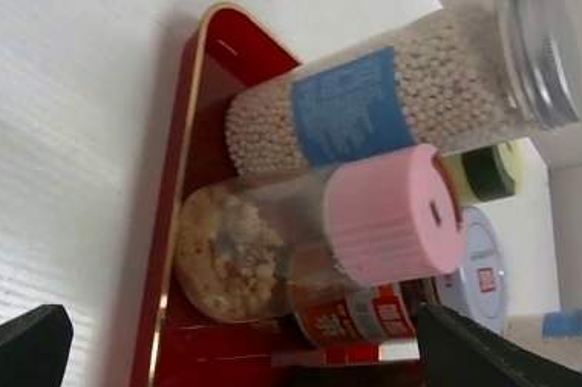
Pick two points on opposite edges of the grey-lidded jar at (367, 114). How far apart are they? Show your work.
True span ≈ 15.2 cm
Endpoints: (235, 162), (575, 40)
Apparent span = √((575 − 235)² + (162 − 40)²) = 361 px
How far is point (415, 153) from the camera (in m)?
0.202
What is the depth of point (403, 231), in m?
0.195
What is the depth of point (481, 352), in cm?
10.5
